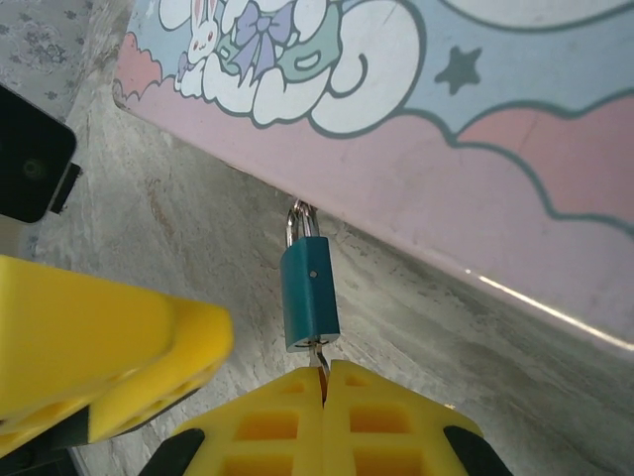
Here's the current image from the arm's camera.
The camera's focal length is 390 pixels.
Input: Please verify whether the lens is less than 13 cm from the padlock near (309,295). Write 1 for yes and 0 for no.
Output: 1
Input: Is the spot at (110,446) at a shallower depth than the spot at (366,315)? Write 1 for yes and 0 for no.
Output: 0
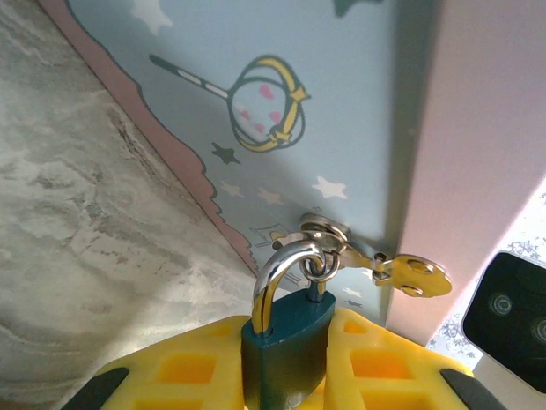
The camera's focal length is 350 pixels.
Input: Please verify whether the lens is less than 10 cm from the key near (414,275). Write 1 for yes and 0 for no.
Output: 1
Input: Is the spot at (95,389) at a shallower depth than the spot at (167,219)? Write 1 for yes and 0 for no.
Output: 1
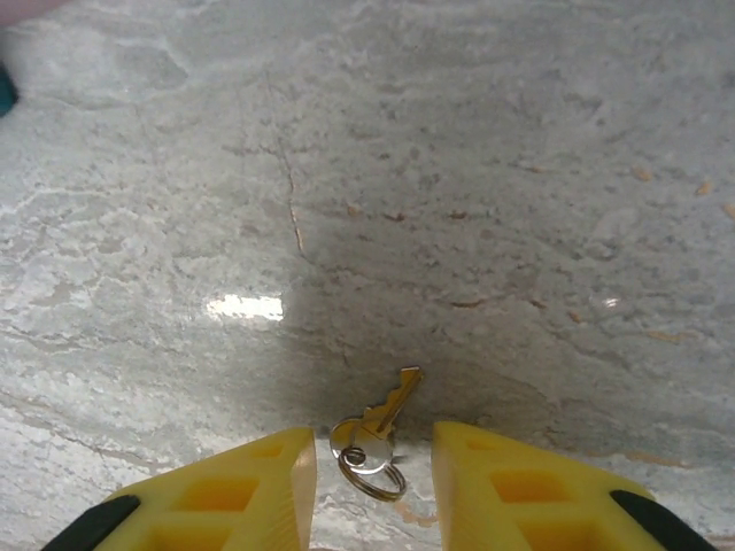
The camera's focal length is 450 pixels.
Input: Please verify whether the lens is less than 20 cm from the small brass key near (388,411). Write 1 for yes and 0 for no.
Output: 1
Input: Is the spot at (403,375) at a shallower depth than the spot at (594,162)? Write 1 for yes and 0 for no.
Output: 0
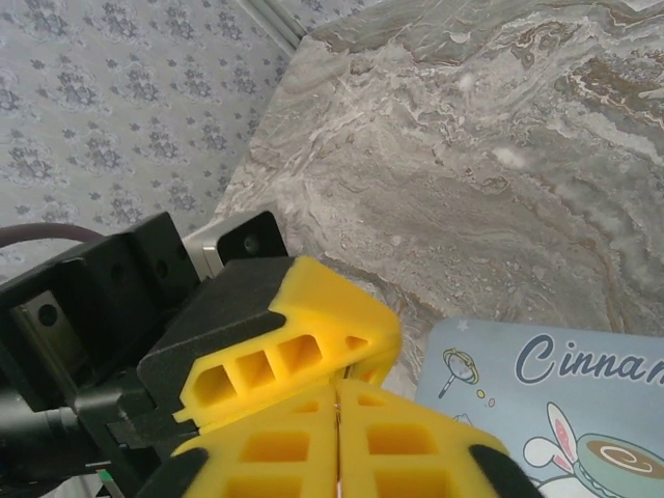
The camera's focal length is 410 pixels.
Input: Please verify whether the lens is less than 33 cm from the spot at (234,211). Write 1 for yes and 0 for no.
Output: 0
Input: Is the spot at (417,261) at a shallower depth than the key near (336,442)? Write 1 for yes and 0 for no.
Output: 0
